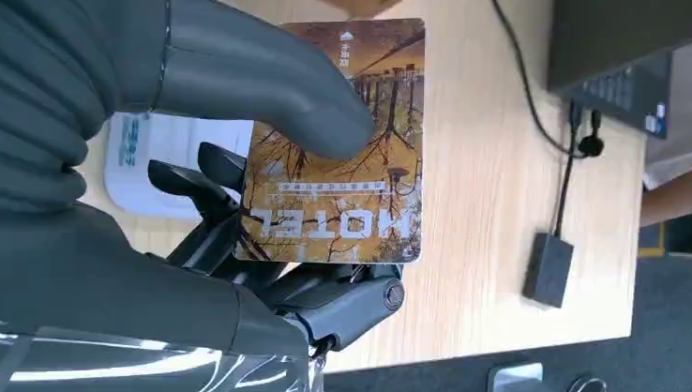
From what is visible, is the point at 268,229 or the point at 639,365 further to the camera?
the point at 639,365

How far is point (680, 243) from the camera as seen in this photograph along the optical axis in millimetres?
2383

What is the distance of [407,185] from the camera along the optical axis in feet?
0.373

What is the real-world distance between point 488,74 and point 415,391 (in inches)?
49.65

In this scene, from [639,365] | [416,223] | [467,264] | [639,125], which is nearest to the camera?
[416,223]

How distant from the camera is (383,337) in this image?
325 mm

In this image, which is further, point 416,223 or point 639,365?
point 639,365

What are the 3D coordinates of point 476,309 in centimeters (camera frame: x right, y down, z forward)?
(12.5, 10.8, 37.8)

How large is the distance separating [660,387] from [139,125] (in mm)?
3114

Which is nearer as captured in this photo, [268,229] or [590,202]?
[268,229]

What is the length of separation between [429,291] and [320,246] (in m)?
0.258

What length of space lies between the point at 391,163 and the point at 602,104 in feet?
1.458

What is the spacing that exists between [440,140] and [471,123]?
42 mm

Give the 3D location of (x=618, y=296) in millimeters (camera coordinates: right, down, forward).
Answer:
(354, 131, 503)

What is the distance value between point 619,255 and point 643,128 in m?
0.168

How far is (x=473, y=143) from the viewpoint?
1.233 ft

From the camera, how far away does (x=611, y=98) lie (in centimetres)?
45.9

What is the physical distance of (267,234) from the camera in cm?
11.9

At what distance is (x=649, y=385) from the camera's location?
2221 mm

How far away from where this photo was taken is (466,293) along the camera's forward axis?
0.372 meters

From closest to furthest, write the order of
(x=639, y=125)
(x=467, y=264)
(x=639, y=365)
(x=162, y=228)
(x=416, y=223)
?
(x=416, y=223)
(x=162, y=228)
(x=467, y=264)
(x=639, y=125)
(x=639, y=365)

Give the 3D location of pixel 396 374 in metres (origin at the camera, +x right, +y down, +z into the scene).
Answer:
(0.167, 0.591, 1.316)

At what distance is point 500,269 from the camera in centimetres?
39.4
